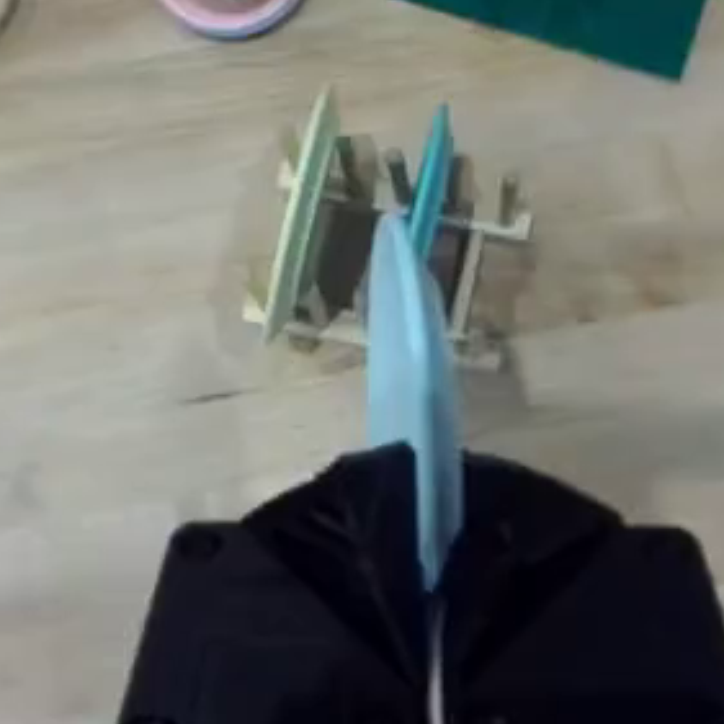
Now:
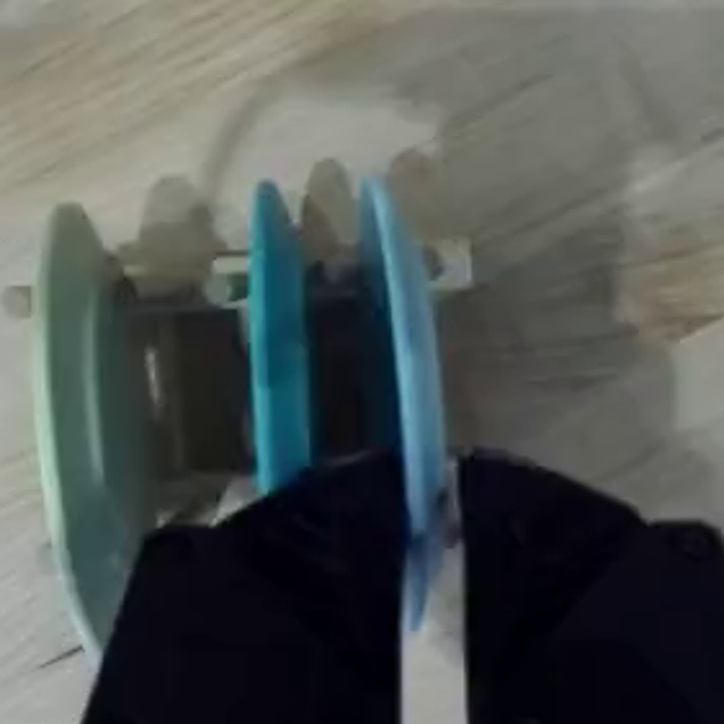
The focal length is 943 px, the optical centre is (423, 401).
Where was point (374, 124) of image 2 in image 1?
[504, 135]
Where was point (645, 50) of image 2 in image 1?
[674, 139]
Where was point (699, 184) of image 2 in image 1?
[688, 222]
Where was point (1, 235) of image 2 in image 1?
[263, 135]
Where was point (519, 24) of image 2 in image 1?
[604, 105]
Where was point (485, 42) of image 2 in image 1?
[582, 109]
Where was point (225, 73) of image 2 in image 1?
[426, 84]
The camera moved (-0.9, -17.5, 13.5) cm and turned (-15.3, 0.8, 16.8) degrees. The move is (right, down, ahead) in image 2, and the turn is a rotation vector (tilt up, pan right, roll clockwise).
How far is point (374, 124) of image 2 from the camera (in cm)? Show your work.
Match in image 1: (504, 135)
Lens distortion: small
With the camera's turn undone = (504, 135) rotated by (15.3, -0.8, -16.8) degrees = (370, -175)
Shift in y = -175 − 124 = -299 px
Pixels from centre = -175 − 401 = -576 px
Depth = (focal length × move down − pixels from centre × move ahead) ÷ shift = (943 × (-17.5) − (-576) × 13.5) ÷ (-299) = (-16502.5 − (-7776)) ÷ (-299) = -8726.5 ÷ (-299) = 29.2 cm
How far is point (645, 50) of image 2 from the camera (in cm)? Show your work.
Match in image 1: (674, 139)
Lens distortion: small
With the camera's turn undone = (674, 139) rotated by (15.3, -0.8, -16.8) degrees = (555, -228)
Shift in y = -228 − 50 = -278 px
Pixels from centre = -228 − 401 = -629 px
Depth = (focal length × move down − pixels from centre × move ahead) ÷ shift = (943 × (-17.5) − (-629) × 13.5) ÷ (-278) = (-16502.5 − (-8491.5)) ÷ (-278) = -8011 ÷ (-278) = 28.8 cm
